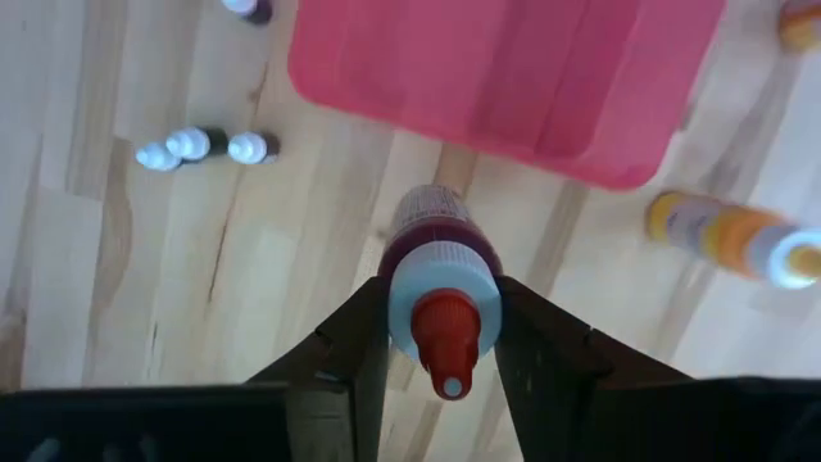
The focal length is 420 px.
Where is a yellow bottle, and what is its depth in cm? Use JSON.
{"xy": [767, 249], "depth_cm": 18.2}
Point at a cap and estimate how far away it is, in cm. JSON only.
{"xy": [445, 322], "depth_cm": 8.3}
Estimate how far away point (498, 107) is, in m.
0.260
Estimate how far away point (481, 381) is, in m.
0.303
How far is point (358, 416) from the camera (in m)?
0.067
